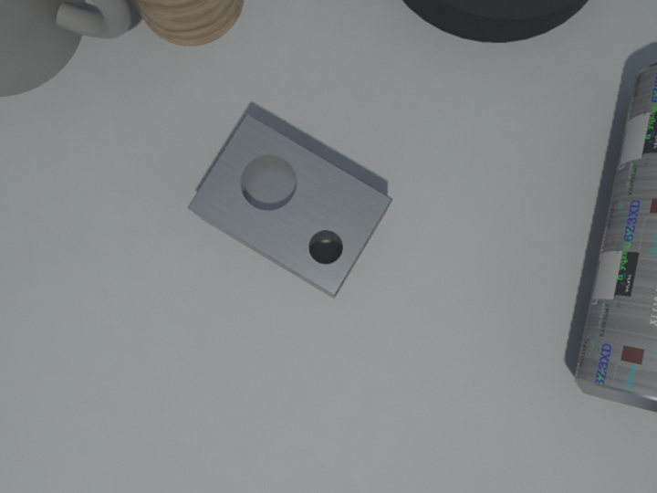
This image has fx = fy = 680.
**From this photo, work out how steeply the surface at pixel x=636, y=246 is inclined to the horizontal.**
53°

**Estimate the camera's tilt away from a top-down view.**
6°

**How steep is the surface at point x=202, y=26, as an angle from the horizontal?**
90°

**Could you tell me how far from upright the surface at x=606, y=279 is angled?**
12°

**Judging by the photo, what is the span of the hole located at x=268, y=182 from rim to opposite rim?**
0.02m

